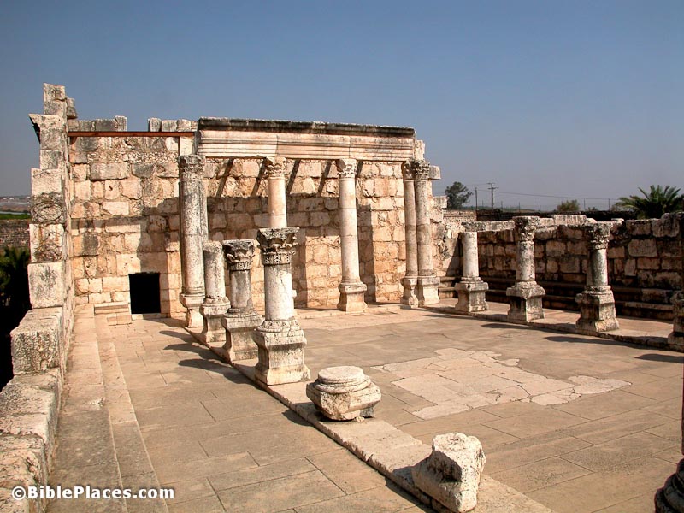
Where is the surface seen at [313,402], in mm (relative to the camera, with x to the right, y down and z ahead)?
(-316, 1610, 6578)

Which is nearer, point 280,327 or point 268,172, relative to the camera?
point 280,327

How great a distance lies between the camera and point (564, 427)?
6133mm

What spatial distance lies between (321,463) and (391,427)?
960 mm

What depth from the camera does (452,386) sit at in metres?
7.90

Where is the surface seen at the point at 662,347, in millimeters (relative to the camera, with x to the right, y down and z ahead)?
(5195, 1477, 9664)

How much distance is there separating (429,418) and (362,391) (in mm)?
948

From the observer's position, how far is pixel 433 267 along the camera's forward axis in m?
18.3

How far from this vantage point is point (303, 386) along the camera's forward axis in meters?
7.79

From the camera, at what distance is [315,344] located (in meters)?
11.2

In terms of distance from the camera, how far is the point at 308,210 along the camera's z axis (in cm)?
1703

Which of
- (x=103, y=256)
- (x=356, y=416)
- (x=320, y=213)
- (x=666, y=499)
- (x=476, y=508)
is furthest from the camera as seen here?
(x=320, y=213)

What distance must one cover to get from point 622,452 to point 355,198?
443 inches

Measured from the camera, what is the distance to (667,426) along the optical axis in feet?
19.9

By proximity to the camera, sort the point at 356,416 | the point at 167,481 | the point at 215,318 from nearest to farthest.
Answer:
the point at 167,481, the point at 356,416, the point at 215,318

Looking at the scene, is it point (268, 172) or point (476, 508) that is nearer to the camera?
point (476, 508)

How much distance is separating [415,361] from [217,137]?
7.38 m

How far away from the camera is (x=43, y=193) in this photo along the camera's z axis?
8805mm

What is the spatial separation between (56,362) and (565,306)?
1179cm

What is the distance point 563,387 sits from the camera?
763 cm

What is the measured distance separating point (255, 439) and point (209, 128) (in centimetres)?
934

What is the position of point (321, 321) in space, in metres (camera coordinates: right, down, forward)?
(-0.50, 1.55, 14.34)

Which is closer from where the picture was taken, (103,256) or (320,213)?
(103,256)
